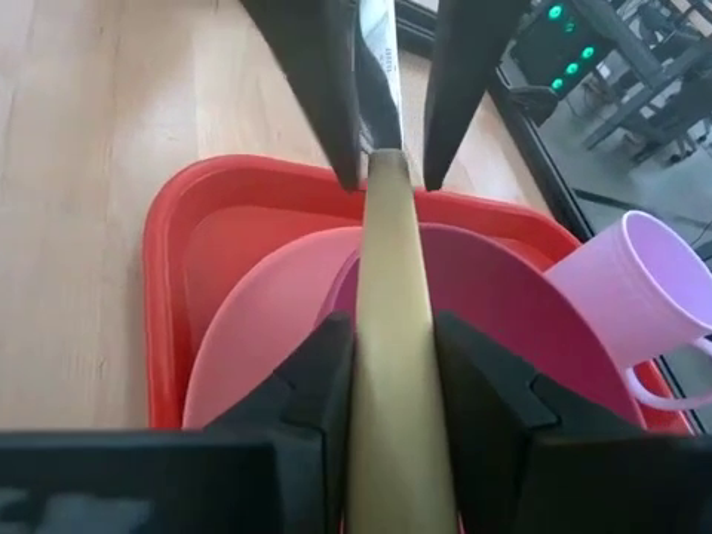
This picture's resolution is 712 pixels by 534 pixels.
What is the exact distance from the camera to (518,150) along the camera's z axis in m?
0.51

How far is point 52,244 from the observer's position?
0.21 metres

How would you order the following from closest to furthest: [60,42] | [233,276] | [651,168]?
1. [233,276]
2. [60,42]
3. [651,168]

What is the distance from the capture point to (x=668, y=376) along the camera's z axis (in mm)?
373

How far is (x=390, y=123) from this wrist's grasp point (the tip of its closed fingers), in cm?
6.4

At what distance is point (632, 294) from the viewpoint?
28.3 centimetres

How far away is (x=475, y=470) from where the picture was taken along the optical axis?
0.259 feet

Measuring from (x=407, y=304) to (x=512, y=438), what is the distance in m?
0.04

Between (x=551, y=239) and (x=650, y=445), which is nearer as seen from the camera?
(x=650, y=445)

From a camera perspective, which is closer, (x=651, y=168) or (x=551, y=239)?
(x=551, y=239)

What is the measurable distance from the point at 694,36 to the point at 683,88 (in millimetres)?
448

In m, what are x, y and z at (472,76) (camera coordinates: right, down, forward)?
(0.024, -0.040, 0.102)

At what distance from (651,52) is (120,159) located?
3.58 m

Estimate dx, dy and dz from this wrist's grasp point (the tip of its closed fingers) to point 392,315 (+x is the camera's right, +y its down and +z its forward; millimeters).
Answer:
(0, -8, -13)

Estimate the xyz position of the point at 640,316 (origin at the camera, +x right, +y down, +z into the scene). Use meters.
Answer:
(0.165, 0.029, 0.284)

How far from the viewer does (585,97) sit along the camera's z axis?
11.822 ft

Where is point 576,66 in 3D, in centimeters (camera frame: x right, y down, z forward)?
(141.4, -129.4, 312.4)

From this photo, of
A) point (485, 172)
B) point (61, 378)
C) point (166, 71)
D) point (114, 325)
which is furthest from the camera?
point (485, 172)

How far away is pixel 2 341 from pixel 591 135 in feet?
12.03

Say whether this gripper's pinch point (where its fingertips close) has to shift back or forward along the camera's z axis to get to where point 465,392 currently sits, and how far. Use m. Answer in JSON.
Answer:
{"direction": "back", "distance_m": 0.027}

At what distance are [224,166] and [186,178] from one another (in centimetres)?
2.3

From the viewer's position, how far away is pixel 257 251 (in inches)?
10.29

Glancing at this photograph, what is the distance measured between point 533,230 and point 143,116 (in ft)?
0.99

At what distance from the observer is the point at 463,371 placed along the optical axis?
0.271 feet

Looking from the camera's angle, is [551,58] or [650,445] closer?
[650,445]

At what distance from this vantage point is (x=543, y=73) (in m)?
3.25

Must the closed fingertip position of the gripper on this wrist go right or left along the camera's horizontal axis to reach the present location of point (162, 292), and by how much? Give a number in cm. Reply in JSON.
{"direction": "left", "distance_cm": 9.0}
